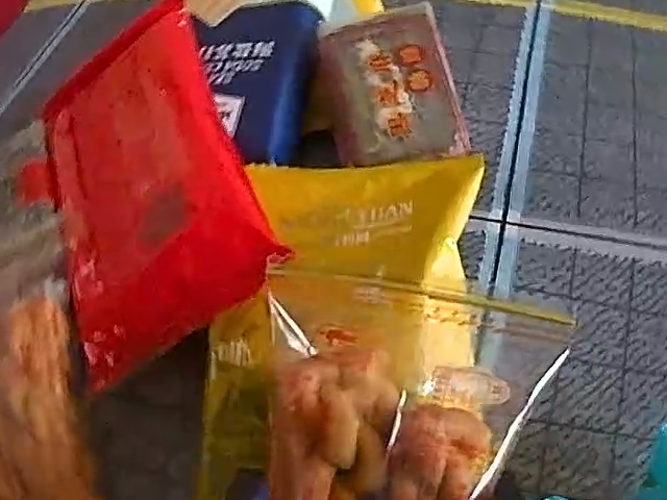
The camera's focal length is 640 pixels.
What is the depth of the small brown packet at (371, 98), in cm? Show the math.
Actual size ≈ 3.7 cm
Edges: (320, 113), (451, 76)
Apparent size = √((451 − 320)² + (113 − 76)²) = 136 px
Depth = focal length × actual size / apparent size = 640 × 3.7 / 136 = 17.4 cm
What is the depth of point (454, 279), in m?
0.140
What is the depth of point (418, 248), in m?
0.139
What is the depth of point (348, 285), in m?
0.138
